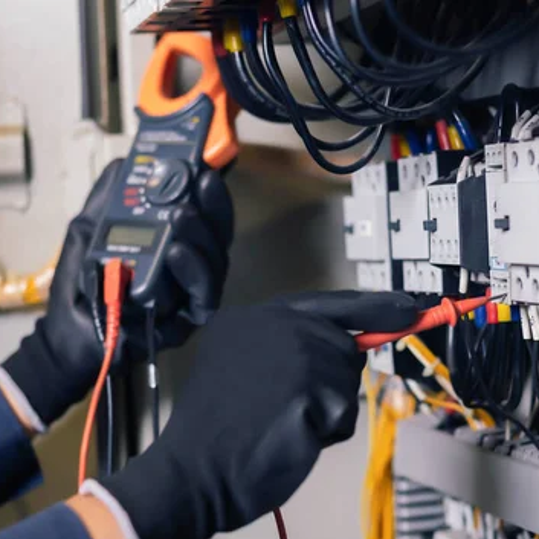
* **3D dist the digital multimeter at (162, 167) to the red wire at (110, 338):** 6 inches
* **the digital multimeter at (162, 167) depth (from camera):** 41 inches
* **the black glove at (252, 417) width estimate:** 4 inches
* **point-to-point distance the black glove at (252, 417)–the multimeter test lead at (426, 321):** 5 inches
